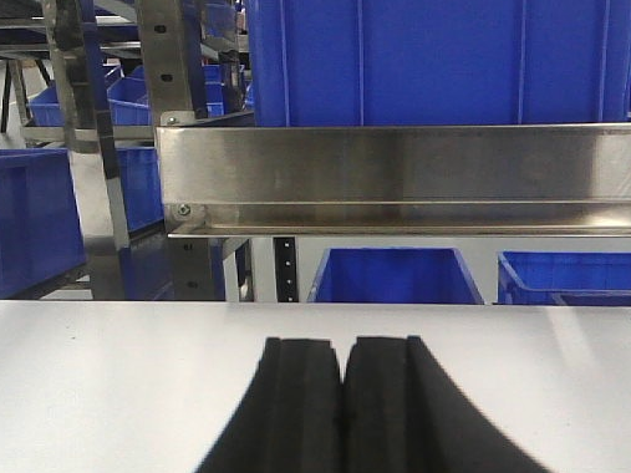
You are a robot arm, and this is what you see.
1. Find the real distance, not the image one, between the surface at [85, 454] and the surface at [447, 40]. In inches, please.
16.4 inches
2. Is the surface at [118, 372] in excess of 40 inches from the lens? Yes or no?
no
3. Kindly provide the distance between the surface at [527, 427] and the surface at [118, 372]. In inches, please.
12.3 inches
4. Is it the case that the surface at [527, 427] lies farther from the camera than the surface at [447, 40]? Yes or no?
no
